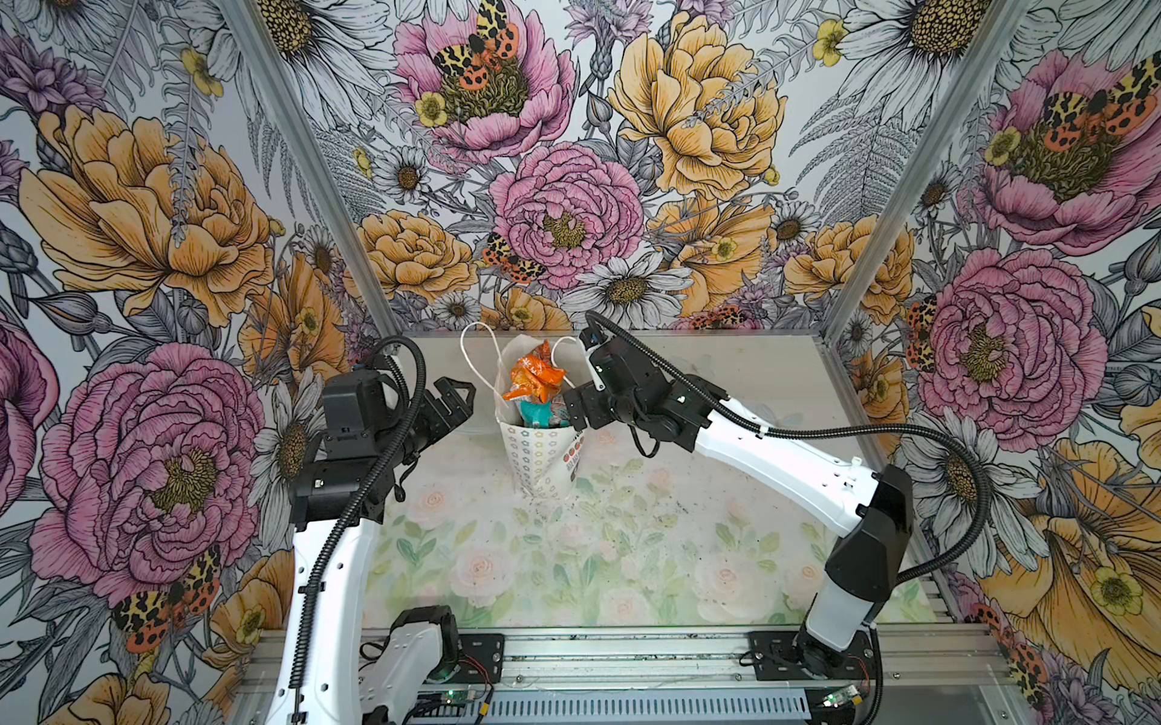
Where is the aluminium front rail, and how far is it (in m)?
(535, 659), 0.768 m
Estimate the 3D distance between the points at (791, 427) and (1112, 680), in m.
0.58
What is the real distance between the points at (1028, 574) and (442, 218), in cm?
124.1
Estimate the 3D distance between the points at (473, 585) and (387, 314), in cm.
73.1
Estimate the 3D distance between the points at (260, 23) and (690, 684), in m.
1.27
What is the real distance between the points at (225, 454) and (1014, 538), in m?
1.25
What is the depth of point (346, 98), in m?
0.83
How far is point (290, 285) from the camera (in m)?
0.86
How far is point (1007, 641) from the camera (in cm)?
75.2
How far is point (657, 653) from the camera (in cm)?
77.2
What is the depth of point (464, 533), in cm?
89.4
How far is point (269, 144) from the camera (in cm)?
80.3
